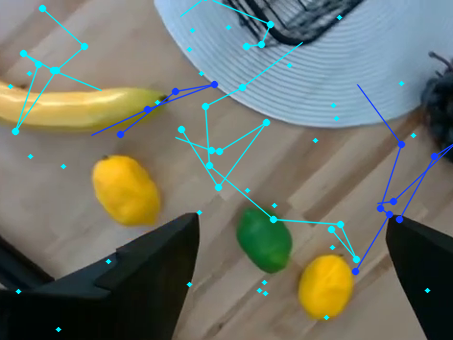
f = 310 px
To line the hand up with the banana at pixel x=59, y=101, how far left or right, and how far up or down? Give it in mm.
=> left by 189 mm and up by 26 mm
